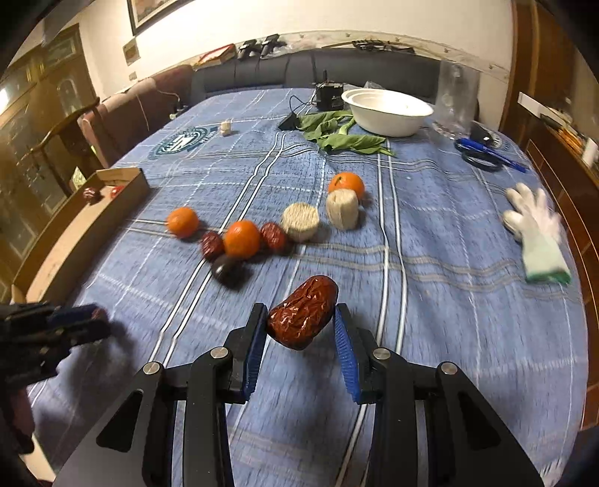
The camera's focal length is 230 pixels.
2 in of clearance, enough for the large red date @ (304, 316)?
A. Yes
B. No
A
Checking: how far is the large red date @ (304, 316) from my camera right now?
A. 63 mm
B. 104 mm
B
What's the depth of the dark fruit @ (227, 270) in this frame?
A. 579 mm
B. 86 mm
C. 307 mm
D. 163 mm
D
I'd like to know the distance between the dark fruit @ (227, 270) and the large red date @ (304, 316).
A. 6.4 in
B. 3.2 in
B
